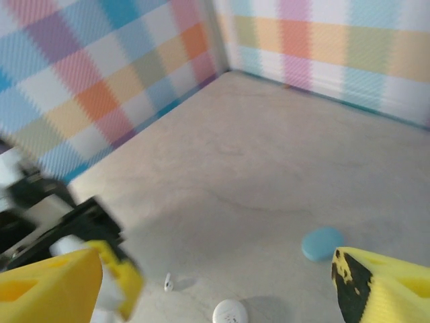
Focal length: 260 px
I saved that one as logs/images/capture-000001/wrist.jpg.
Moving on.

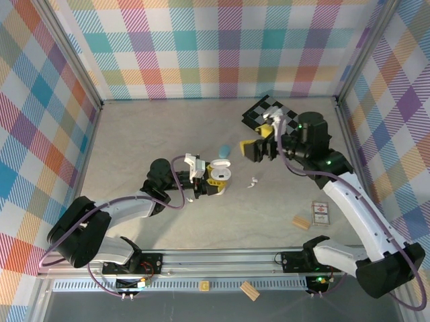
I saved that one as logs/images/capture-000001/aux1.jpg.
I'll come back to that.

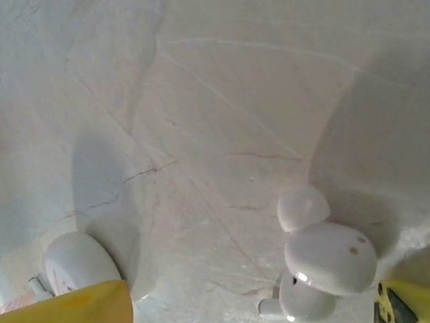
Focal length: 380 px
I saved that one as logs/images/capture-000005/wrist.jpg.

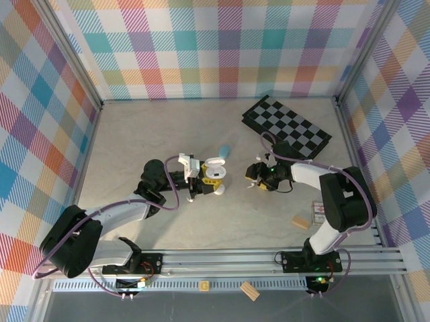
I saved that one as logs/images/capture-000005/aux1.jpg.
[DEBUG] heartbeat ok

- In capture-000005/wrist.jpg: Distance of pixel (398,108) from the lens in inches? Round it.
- 3 in
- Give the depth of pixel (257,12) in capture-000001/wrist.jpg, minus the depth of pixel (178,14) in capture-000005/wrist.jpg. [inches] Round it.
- 23 in
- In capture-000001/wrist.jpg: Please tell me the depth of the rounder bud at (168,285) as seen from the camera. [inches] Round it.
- 17 in
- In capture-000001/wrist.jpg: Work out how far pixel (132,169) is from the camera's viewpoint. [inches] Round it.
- 26 in
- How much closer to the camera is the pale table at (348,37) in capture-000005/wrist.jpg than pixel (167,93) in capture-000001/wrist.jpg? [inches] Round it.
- 30 in
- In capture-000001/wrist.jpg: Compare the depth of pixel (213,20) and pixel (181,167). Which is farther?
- pixel (213,20)
